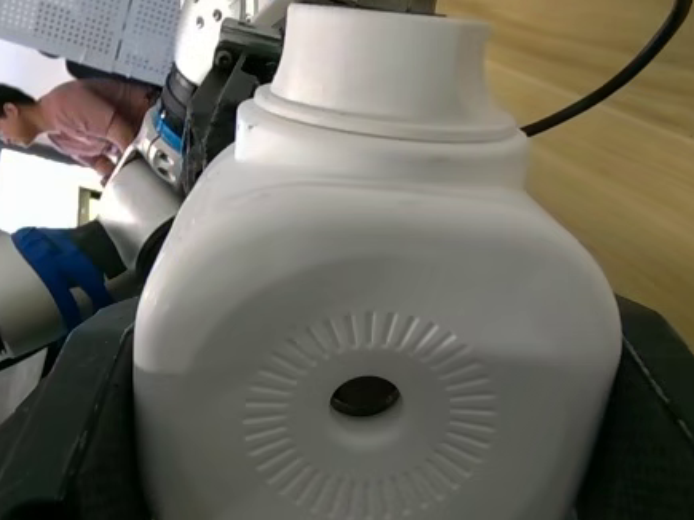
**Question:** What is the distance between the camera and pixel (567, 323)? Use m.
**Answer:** Close to 0.070 m.

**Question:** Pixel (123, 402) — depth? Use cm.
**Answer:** 7.1 cm or so.

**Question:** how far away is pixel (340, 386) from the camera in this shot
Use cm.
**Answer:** 7.5 cm from the camera.

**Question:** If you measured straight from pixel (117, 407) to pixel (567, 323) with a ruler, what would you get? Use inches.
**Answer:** Straight line: 2.0 in.

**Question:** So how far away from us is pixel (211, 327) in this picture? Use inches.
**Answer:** Somewhere near 2.6 in.

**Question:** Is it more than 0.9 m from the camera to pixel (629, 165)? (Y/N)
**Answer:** N.

